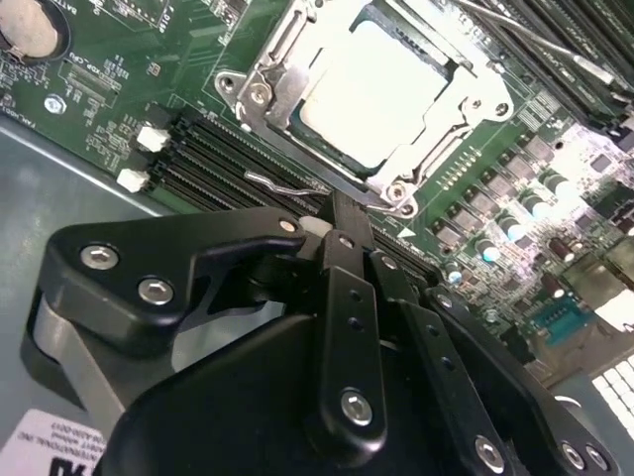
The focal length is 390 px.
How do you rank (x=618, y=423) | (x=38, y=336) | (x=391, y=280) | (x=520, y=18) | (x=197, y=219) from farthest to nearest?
(x=618, y=423) > (x=520, y=18) > (x=391, y=280) > (x=197, y=219) > (x=38, y=336)

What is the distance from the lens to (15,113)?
15.9 centimetres

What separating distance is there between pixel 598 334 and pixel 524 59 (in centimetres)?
14.2

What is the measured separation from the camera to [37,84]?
0.503 ft

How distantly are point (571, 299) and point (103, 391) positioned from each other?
0.224 m

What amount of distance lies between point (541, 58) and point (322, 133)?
0.287 ft

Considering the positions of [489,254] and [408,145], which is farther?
[489,254]

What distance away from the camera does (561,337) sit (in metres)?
0.210

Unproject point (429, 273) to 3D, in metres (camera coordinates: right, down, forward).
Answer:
(0.058, 0.019, 0.199)

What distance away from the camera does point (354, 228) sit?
5.46 inches

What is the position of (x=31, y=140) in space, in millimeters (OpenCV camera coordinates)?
(-118, -40, 161)

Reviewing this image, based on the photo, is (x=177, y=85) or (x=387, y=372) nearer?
(x=387, y=372)

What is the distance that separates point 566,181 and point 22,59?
8.68 inches

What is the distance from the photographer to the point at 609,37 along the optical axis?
0.143 m

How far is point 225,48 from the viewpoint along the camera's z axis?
14.7cm

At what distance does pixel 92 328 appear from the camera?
0.068 m

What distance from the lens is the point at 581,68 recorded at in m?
0.148

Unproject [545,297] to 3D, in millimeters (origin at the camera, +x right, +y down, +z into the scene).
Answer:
(125, 34, 212)

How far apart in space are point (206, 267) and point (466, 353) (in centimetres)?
7.1

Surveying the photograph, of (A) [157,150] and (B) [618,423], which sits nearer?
(A) [157,150]

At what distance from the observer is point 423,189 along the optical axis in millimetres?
177

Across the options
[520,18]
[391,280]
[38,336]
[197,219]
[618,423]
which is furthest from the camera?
[618,423]

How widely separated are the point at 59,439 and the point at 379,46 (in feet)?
0.497
